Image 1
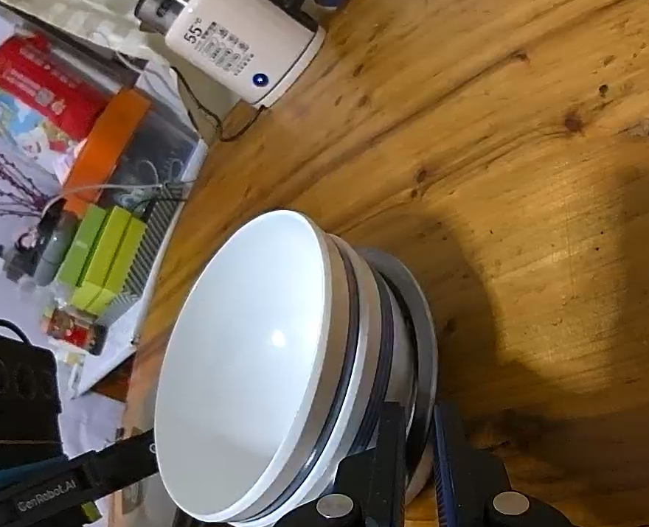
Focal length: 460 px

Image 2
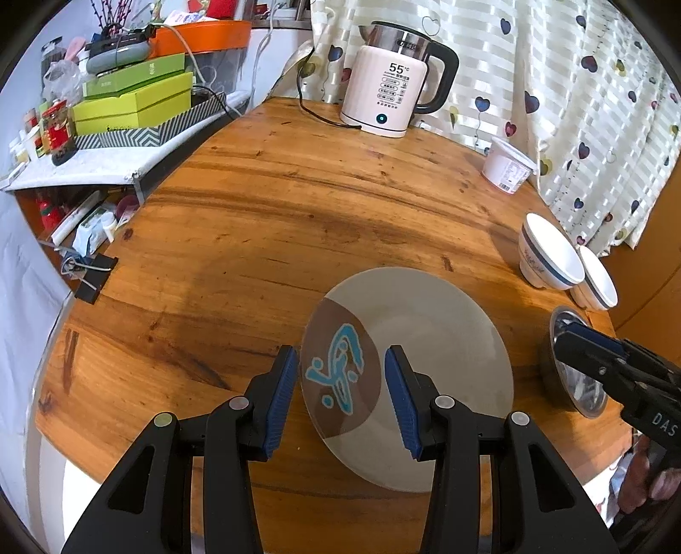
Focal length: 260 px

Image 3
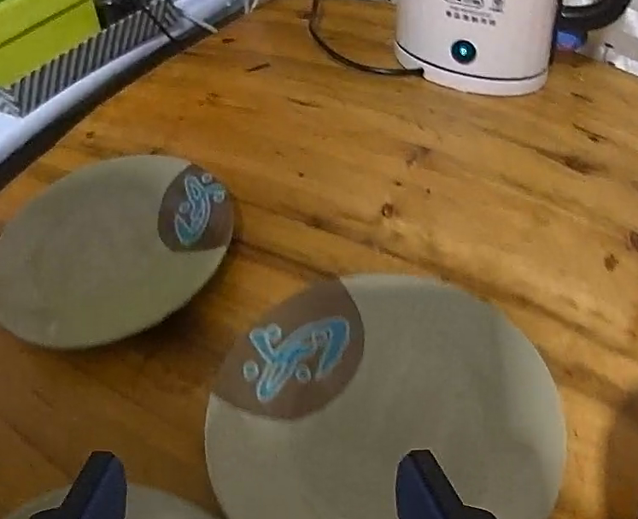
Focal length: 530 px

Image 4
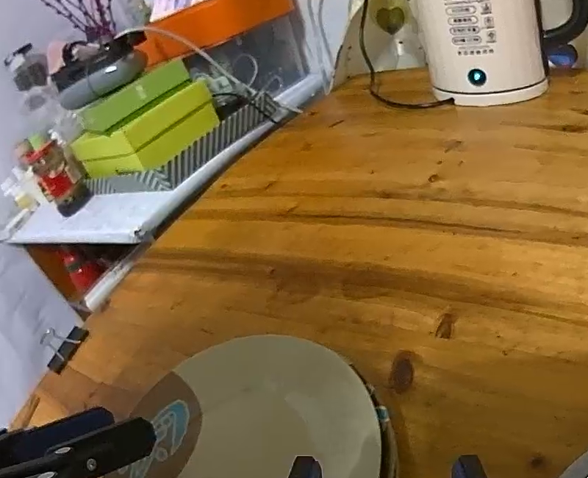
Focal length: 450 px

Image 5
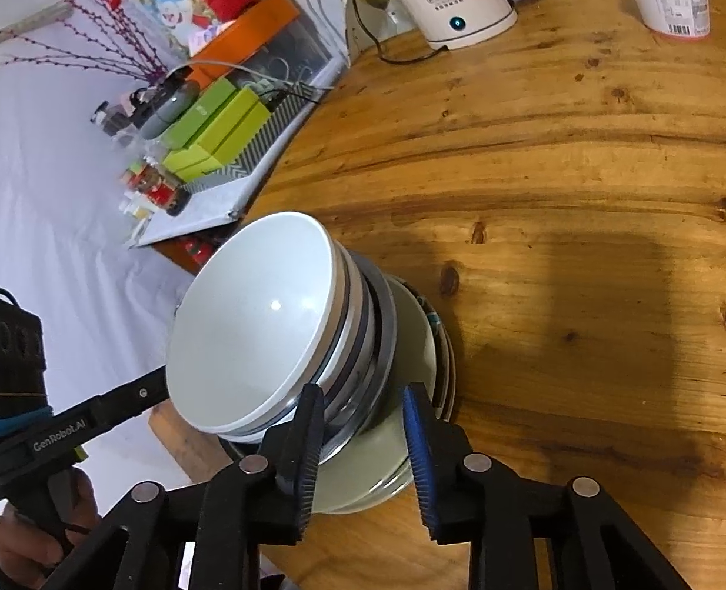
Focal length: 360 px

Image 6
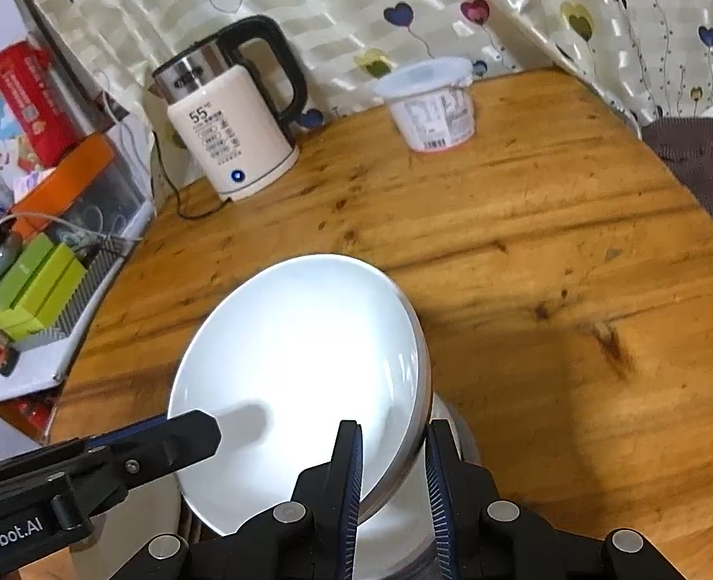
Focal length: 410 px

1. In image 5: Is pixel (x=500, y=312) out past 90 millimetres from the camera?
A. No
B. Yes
B
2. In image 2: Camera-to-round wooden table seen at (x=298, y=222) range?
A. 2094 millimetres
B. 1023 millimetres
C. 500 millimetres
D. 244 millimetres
D
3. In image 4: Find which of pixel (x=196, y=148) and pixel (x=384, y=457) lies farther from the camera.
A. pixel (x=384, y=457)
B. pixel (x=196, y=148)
B
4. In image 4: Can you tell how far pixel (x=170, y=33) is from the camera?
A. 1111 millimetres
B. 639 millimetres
B
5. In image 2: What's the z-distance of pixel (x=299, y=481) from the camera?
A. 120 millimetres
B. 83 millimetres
A
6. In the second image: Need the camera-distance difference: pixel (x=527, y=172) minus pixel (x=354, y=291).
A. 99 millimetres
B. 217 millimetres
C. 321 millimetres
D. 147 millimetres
B
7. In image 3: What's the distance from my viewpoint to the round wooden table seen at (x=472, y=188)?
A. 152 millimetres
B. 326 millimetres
B
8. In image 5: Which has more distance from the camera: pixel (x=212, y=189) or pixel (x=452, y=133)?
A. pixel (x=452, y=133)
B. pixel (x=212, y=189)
B
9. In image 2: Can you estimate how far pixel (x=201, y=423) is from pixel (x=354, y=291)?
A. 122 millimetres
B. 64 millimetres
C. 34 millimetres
A
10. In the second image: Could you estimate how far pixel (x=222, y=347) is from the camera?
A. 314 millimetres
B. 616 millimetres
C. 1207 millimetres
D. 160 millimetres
D
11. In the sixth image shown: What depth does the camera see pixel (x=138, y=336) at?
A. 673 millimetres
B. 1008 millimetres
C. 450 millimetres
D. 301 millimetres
C
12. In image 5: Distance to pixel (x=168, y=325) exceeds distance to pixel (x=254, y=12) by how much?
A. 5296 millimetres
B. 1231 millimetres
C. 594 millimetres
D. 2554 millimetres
C
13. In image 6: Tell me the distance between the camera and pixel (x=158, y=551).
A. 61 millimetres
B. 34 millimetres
A
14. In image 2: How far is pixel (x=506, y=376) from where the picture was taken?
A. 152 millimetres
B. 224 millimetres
A
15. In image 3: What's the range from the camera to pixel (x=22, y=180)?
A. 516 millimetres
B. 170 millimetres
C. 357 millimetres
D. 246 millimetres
C
